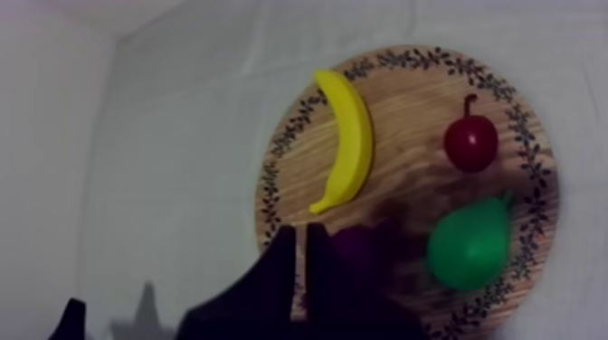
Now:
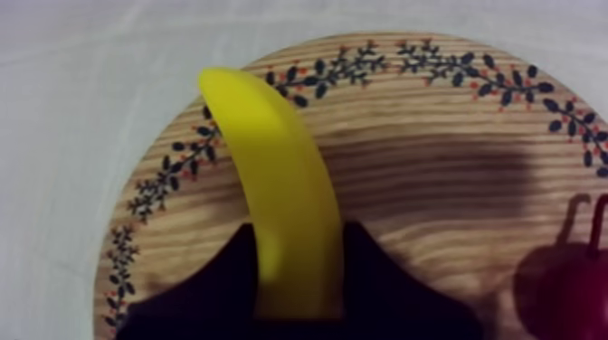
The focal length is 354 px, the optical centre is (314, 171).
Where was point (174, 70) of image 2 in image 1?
[281, 89]
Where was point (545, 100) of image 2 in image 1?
[445, 61]
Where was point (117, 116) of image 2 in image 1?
[255, 116]
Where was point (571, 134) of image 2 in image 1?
[460, 73]
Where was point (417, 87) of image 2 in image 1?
[387, 72]
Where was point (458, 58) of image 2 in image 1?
[402, 54]
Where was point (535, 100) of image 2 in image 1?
[440, 63]
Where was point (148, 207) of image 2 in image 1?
[282, 150]
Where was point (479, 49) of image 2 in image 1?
[411, 47]
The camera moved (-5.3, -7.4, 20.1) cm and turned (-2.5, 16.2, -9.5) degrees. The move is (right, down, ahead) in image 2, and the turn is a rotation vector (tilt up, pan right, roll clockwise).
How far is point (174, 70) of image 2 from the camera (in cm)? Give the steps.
In image 1: (281, 89)
Lens distortion: too large to triangulate
Estimated depth ~ 19.5 cm
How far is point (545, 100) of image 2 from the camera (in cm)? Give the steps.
In image 1: (445, 61)
Lens distortion: too large to triangulate
Estimated depth ~ 13.5 cm
